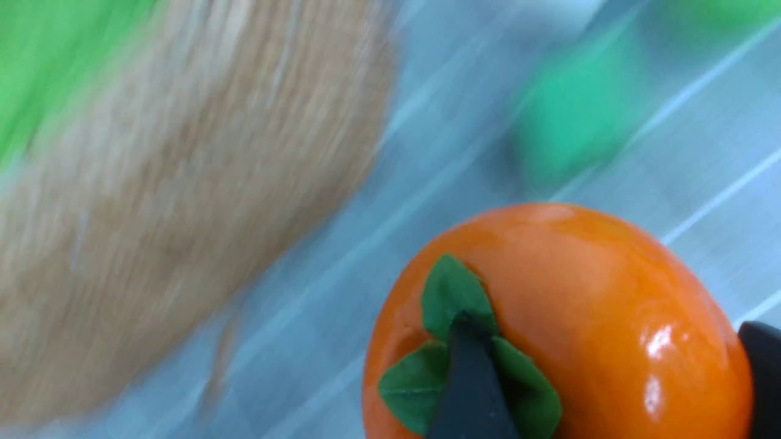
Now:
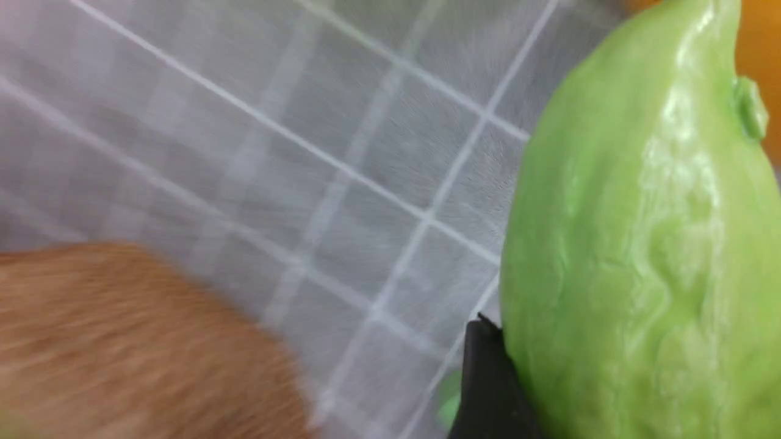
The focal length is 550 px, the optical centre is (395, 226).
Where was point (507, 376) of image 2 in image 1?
on the gripper
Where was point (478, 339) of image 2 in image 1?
on the gripper
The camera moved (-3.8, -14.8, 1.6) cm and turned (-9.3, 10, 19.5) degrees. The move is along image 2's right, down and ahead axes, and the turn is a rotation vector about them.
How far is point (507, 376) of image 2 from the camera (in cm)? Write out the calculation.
In image 1: it moves with the camera, so can't triangulate
Depth ~ 9.0 cm
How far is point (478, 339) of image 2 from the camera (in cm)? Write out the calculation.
In image 1: it moves with the camera, so can't triangulate
Depth ~ 10.7 cm
